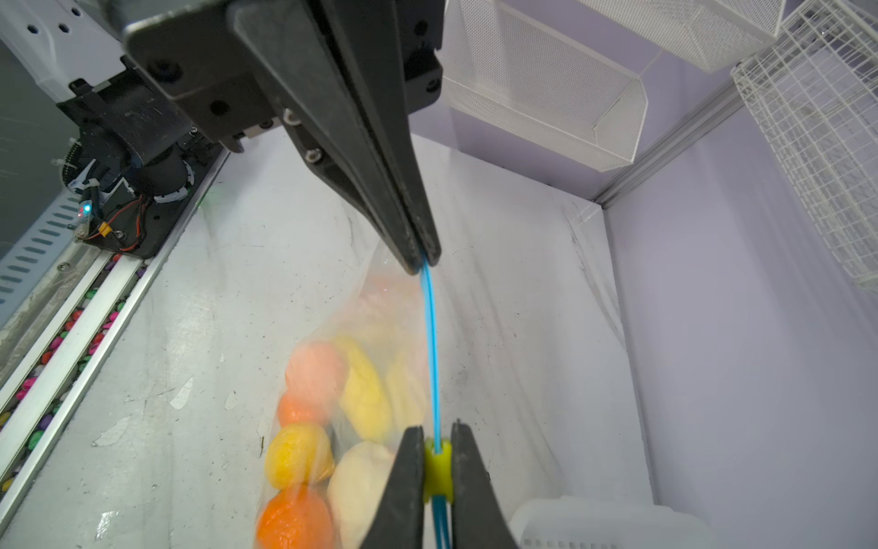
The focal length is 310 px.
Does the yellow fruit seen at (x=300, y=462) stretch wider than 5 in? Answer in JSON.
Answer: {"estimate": false}
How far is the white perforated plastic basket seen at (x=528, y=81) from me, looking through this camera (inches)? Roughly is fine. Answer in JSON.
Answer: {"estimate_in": 20}
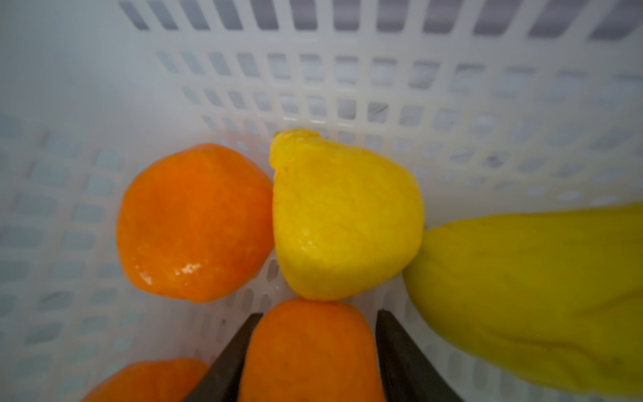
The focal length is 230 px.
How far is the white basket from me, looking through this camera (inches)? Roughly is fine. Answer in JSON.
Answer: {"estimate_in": 2}
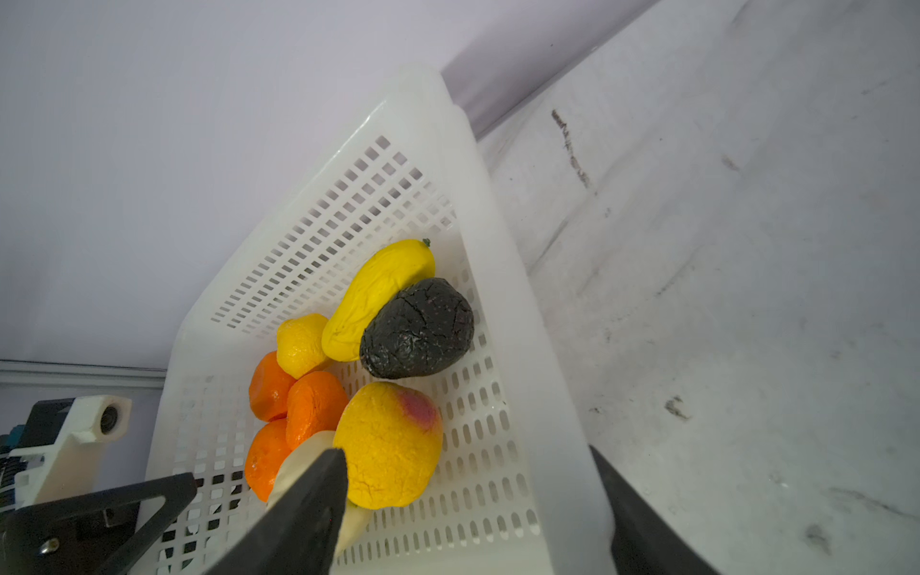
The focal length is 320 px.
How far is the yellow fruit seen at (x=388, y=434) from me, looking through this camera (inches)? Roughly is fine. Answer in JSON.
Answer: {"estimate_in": 7}
